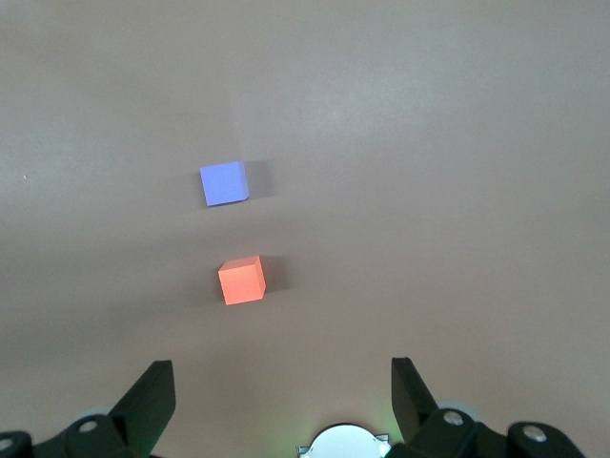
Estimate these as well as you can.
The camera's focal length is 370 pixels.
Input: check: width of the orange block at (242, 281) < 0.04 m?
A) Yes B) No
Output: B
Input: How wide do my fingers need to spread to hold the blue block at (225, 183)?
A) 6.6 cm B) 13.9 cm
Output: A
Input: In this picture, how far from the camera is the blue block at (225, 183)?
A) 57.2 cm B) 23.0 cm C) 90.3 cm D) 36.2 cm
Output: A
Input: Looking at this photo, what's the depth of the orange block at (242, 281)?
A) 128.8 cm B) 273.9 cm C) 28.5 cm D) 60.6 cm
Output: D
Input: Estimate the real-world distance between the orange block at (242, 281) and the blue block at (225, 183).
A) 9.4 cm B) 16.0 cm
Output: B
